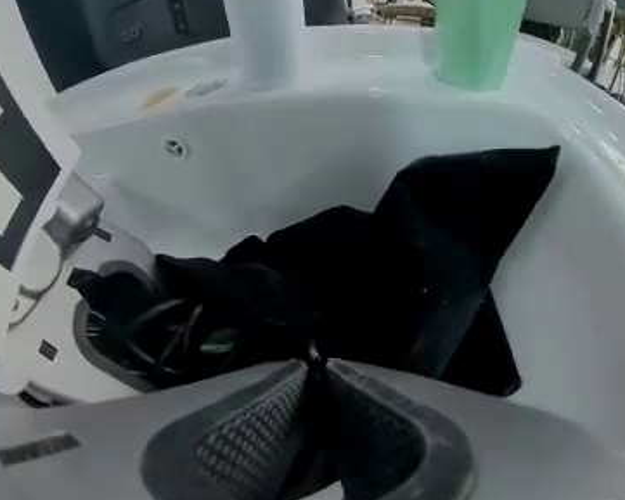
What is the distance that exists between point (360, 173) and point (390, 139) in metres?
0.04

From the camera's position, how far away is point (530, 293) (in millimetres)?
128

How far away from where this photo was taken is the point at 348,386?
0.302 ft

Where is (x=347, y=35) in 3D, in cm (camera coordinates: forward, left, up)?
(18.7, -3.0, 19.0)

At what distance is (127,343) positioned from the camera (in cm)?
12.3

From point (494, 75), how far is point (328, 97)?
0.12m

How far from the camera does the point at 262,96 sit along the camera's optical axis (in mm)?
167

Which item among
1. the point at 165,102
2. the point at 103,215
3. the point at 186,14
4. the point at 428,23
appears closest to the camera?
the point at 165,102

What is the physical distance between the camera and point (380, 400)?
7.6cm

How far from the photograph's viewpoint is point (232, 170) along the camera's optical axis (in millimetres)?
211

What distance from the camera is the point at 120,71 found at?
0.23 metres

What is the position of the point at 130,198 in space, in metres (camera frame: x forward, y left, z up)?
(0.246, 0.196, 0.053)

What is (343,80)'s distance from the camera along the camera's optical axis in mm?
166

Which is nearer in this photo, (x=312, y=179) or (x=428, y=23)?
(x=312, y=179)

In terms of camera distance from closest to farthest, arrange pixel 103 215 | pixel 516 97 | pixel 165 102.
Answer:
pixel 516 97 → pixel 165 102 → pixel 103 215

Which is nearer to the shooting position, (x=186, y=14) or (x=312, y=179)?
(x=312, y=179)

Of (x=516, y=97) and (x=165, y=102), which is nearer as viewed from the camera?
(x=516, y=97)

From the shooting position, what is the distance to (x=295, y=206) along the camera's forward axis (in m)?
0.22

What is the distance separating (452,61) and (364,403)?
20.6 cm

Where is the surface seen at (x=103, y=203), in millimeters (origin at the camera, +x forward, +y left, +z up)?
(103, 99, 20)

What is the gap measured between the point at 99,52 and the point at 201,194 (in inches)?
20.93

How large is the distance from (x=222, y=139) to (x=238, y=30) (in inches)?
3.26

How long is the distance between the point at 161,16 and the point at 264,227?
0.47 m
